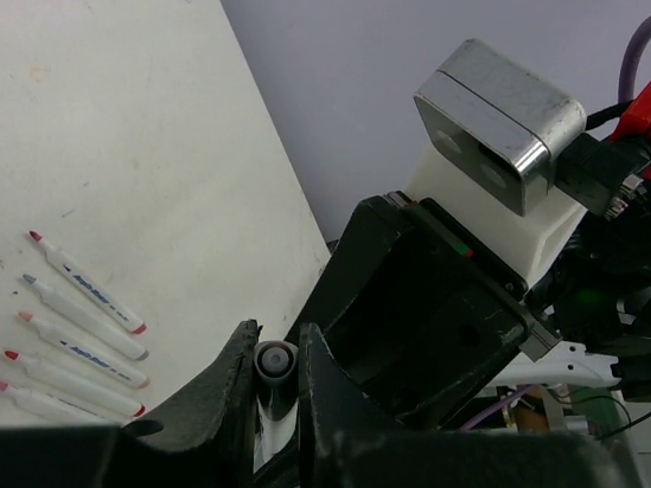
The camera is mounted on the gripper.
Find the depth of the surface at (301, 371).
approx. 4.0 inches
Of the surface at (177, 287) and the surface at (441, 200), which has the smaller depth?
the surface at (441, 200)
Please give distance of the surface at (177, 287) from the surface at (63, 256).
approx. 4.7 inches
The surface at (63, 256) is less than 20 inches from camera, true? Yes or no?
yes
For this image, determine the depth of the surface at (426, 302).
approx. 6.6 inches
quick check: the surface at (508, 72) or the surface at (316, 320) closer to cam?
the surface at (508, 72)
